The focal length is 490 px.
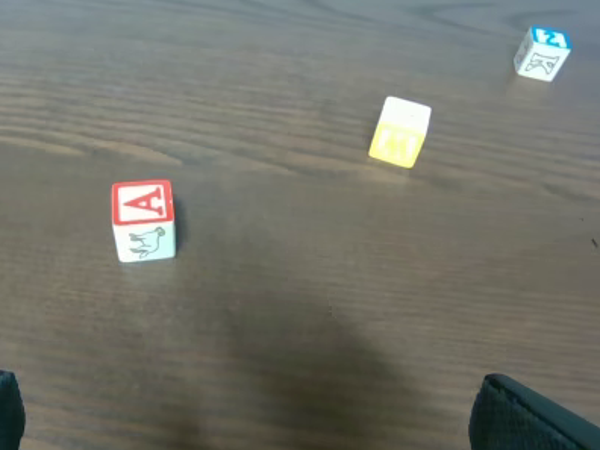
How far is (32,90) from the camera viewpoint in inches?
13.00

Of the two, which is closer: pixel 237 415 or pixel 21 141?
pixel 237 415

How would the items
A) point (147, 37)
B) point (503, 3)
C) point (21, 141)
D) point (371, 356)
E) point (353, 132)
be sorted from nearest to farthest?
point (371, 356)
point (21, 141)
point (353, 132)
point (147, 37)
point (503, 3)

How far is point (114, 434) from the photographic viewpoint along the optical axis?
196 mm

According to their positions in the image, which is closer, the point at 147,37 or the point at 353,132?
the point at 353,132

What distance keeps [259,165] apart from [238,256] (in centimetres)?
7.4

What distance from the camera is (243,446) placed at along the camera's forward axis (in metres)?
0.203

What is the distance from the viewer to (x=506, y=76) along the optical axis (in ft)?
1.431

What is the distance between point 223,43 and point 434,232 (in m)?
0.235

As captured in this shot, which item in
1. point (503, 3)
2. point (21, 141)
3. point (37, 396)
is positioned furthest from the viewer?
point (503, 3)

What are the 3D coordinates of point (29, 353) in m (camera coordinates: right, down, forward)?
(-0.123, 0.059, 0.211)

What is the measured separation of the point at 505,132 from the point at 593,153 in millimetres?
63

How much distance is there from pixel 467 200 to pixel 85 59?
0.295m

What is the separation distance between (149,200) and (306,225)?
94mm

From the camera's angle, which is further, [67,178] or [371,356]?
[67,178]

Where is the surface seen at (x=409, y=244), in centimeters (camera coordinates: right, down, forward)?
(6.2, 1.1, 29.3)

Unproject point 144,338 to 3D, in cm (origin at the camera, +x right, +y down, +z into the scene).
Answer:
(-7.4, 5.4, 22.6)

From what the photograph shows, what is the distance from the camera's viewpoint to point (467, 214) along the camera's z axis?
0.318 meters

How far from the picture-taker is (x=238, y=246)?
0.890ft

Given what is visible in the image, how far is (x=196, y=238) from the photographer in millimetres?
269

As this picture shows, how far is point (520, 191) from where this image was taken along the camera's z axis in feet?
1.115

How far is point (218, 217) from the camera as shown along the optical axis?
28.2 centimetres

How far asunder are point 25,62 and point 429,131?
12.04 inches
